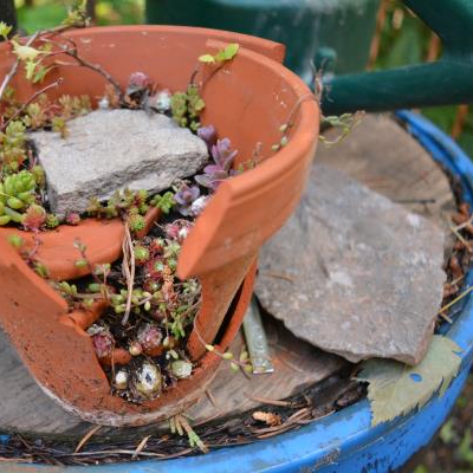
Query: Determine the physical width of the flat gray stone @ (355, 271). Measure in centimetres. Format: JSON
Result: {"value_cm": 15.6}
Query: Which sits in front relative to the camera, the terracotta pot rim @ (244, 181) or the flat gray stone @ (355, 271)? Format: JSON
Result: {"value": "terracotta pot rim"}
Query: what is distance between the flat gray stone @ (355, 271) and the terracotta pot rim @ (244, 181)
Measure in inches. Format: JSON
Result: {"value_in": 11.5}
